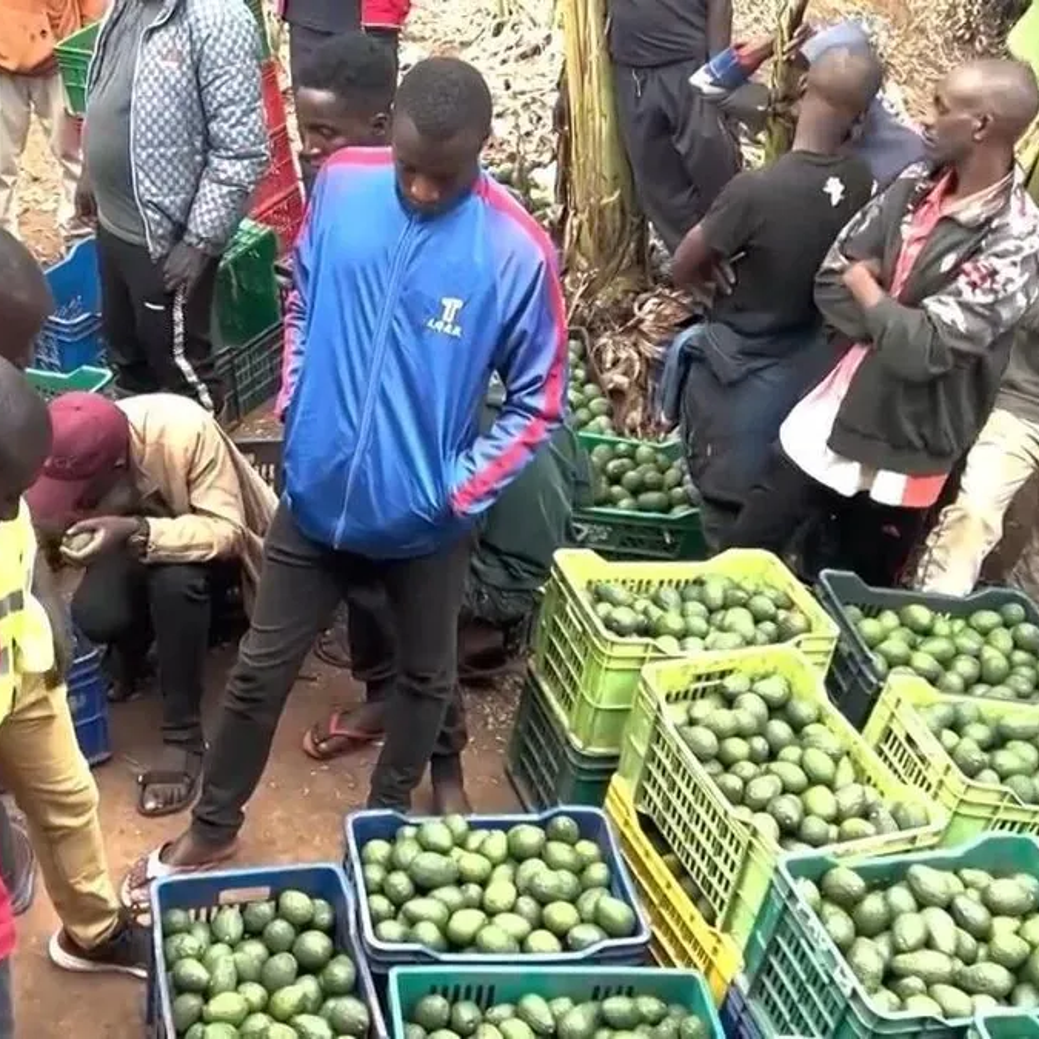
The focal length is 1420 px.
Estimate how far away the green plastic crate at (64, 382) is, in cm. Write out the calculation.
Opposite edges: (28, 379), (112, 376)
True size ≈ 31.1 cm
Size in pixels = √((112 - 28)² + (379 - 376)²) = 84 px
Distance from the camera = focal length × true size / size in pixels = 1420 × 31.1 / 84 = 525.7 cm
